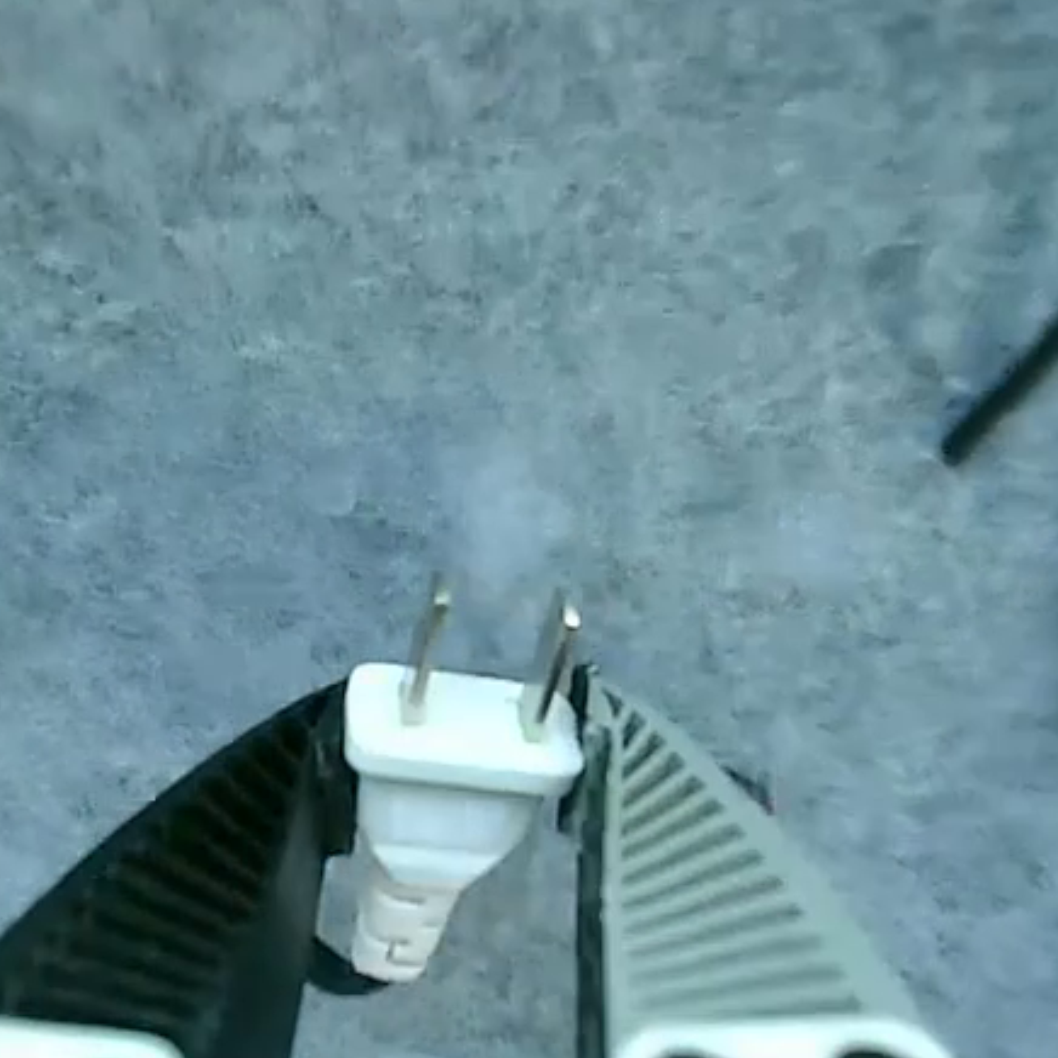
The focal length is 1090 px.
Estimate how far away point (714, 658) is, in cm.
15.5
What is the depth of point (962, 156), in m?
0.138
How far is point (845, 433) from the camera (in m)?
0.146
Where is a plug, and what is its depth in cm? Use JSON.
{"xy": [457, 755], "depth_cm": 11.4}
